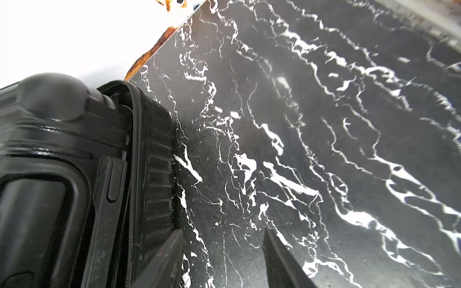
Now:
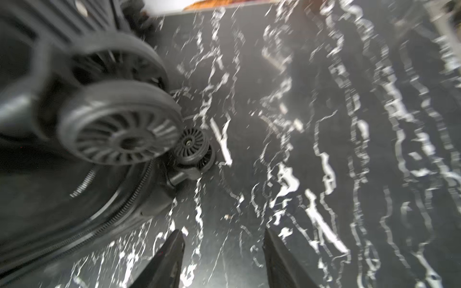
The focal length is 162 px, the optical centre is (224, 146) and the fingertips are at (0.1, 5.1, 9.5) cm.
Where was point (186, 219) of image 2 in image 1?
[190, 244]
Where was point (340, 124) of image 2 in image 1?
[264, 90]
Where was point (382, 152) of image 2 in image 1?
[306, 90]
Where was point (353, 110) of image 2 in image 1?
[269, 73]
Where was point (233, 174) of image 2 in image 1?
[206, 186]
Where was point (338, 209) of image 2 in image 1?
[293, 161]
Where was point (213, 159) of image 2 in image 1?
[187, 185]
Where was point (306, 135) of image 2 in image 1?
[244, 118]
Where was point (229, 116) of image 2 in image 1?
[183, 143]
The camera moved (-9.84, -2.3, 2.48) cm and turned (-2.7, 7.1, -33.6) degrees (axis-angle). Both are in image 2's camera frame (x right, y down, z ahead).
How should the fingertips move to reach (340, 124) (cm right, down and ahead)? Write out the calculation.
In image 1: (264, 90)
Lens distortion: small
Without the rotation = (264, 90) rotated by (2.7, -7.1, 33.6) degrees = (270, 109)
Parallax in x = 270 - 340 = -70 px
Pixels from centre = 270 - 224 = 46 px
Depth = (focal length * move right - pixels from centre * move ahead) / parallax = (162 * (-9.84) - 46 * 2.48) / (-70) = (-1594.08 - 114.08) / (-70) = -1708.16 / (-70) = 24.4 cm
Right of the camera ≈ 17.7 cm
Down from the camera ≈ -3.1 cm
From the fingertips = (right, down, depth) - fingertips = (17.7, -3.1, 24.4) - (0.1, 5.1, 9.5) = (17.6, -8.2, 14.9) cm
Between the fingers? no
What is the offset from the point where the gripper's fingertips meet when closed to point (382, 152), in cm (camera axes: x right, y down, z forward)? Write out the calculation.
In image 1: (306, 90)
Lens distortion: small
Without the rotation = (306, 90) rotated by (2.7, -7.1, 33.6) degrees = (302, 132)
Parallax in x = 302 - 382 = -80 px
Pixels from centre = 302 - 224 = 78 px
Depth = (focal length * move right - pixels from centre * move ahead) / parallax = (162 * (-9.84) - 78 * 2.48) / (-80) = (-1594.08 - 193.44) / (-80) = -1787.52 / (-80) = 22.3 cm
Right of the camera ≈ 22.0 cm
Down from the camera ≈ 0.8 cm
From the fingertips = (right, down, depth) - fingertips = (22.0, 0.8, 22.3) - (0.1, 5.1, 9.5) = (21.9, -4.3, 12.8) cm
Between the fingers? no
